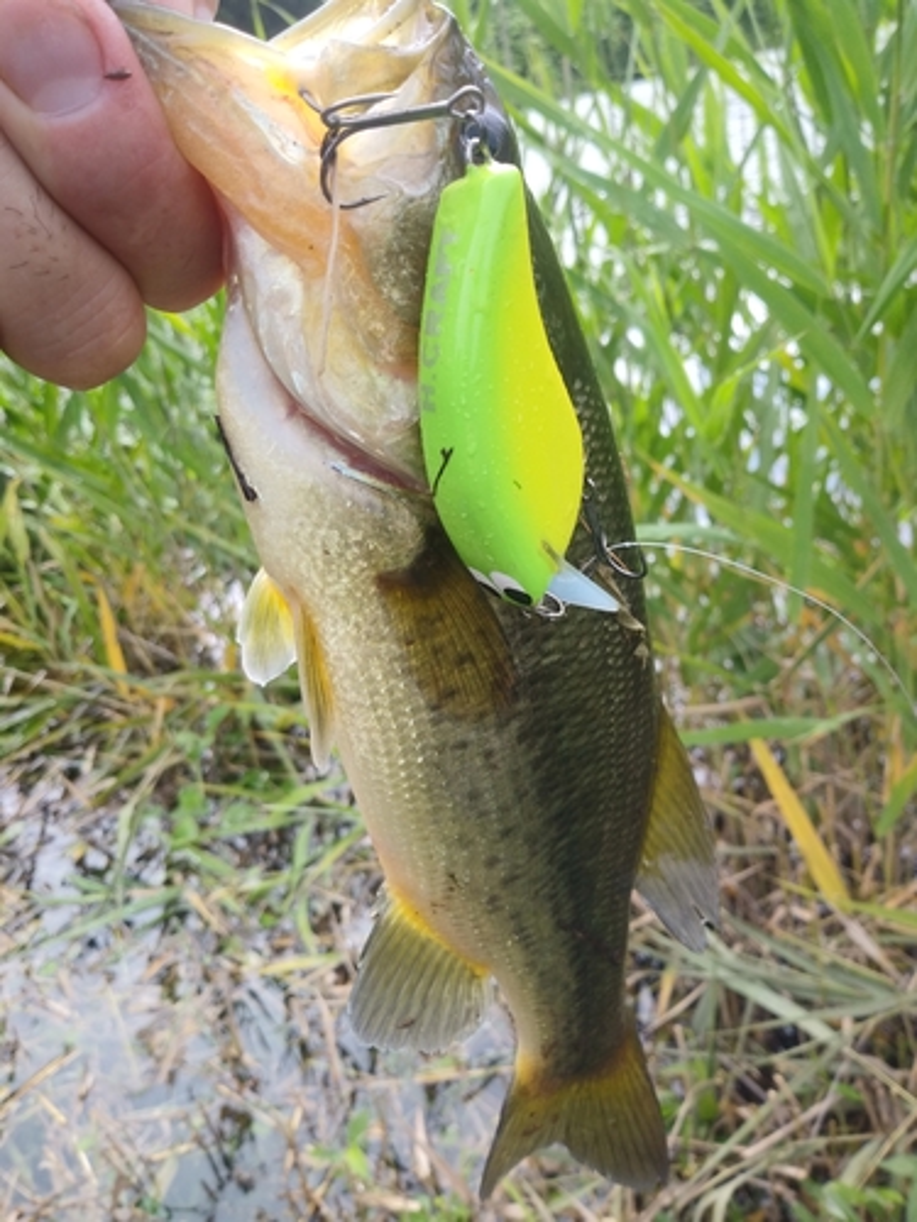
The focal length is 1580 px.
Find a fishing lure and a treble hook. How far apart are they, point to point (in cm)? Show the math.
Fishing lure: pixel (497, 399), depth ≈ 22.8 cm
Treble hook: pixel (385, 118), depth ≈ 22.5 cm
Offset across the image ≈ 4.3 cm
Depth offset = 22.8 - 22.5 = 0.3 cm
Distance = √(offset across the image² + depth offset²) = √(4.3² + 0.3²) = 4.3 cm
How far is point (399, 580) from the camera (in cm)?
27.0
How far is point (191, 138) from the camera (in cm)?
23.8
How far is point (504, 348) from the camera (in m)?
0.227
